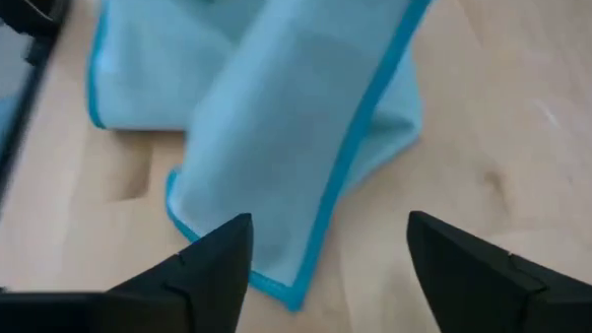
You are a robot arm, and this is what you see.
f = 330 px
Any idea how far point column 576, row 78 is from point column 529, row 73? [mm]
Approx. 20 mm
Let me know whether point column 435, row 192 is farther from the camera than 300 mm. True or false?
False
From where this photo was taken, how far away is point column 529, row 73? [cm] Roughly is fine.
Approx. 16 cm
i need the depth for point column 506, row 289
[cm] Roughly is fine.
Approx. 6 cm
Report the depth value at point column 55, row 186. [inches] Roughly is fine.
Approx. 7 in
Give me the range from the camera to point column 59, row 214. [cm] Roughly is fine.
Approx. 18 cm
